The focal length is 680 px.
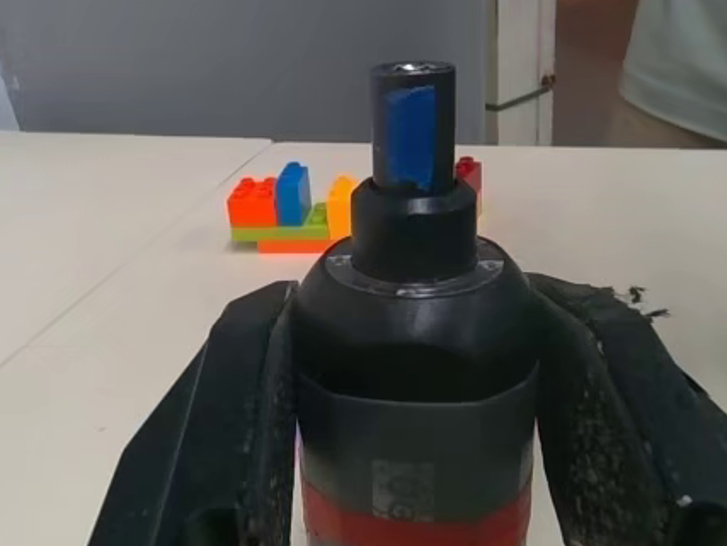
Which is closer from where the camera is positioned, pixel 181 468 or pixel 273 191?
pixel 181 468

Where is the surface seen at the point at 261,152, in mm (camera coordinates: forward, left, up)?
(582, 89, 106)

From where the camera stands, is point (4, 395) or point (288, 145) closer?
point (4, 395)

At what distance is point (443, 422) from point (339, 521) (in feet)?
0.078

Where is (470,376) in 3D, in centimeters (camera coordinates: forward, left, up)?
(7.9, -1.2, -1.2)

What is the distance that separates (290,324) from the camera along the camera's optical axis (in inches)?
3.41

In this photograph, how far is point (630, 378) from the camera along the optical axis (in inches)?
2.73

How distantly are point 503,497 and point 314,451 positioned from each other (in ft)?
0.083

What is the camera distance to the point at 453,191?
0.083 metres

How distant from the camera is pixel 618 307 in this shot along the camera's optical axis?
0.081m

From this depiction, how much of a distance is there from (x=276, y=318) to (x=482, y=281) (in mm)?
26

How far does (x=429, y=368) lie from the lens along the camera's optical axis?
0.078 meters

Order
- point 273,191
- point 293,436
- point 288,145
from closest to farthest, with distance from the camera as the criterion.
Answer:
point 293,436 → point 273,191 → point 288,145

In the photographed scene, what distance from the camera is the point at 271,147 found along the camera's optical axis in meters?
0.594

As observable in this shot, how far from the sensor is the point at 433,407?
0.261 feet

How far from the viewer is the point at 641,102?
821mm

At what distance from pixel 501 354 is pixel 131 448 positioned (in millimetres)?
42

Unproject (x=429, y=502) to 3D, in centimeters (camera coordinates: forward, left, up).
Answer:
(8.5, -0.8, -2.9)

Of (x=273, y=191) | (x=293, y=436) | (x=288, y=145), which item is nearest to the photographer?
(x=293, y=436)

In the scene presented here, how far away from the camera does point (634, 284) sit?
13.86 inches

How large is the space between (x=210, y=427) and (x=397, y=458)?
2.7 cm

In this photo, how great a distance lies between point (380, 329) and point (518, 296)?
1.8 centimetres

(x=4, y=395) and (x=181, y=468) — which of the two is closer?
(x=181, y=468)
